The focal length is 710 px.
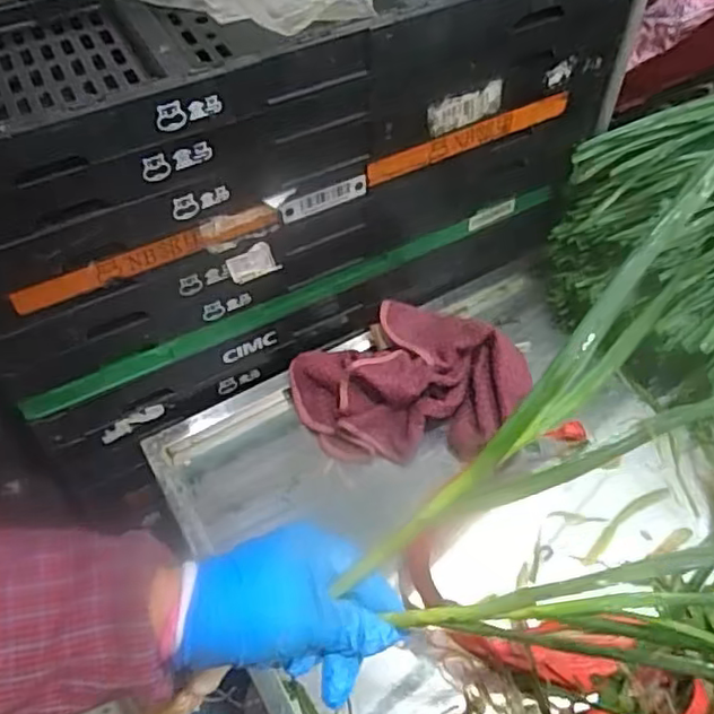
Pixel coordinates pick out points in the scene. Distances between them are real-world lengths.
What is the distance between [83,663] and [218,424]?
35.9cm

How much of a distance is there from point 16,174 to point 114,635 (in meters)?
0.292

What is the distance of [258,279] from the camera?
0.621 meters

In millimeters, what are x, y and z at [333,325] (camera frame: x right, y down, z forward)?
(-25, -33, 733)

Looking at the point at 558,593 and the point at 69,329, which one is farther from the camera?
the point at 69,329

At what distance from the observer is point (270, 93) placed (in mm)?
490

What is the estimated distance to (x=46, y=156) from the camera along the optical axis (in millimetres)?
449

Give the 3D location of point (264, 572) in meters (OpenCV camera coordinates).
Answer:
(-0.051, 0.117, 0.391)

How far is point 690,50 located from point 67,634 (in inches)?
36.38

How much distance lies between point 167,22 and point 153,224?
15.9cm

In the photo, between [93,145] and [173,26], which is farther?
[173,26]

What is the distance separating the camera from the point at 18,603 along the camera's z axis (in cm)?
35.9

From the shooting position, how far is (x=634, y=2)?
587 millimetres

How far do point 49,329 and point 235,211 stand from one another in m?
0.174

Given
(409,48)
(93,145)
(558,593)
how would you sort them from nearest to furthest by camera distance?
(558,593)
(93,145)
(409,48)

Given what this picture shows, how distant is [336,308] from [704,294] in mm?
348

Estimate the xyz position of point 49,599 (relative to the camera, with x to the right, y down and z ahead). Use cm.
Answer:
(-15.8, 12.4, 36.2)

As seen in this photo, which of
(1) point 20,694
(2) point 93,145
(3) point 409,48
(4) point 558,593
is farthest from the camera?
(3) point 409,48

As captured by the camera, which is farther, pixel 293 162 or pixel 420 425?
pixel 420 425

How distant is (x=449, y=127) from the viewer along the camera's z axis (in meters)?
0.596

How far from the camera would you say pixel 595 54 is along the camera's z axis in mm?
615

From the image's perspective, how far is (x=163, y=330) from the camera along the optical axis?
612mm

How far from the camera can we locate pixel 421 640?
57.7cm
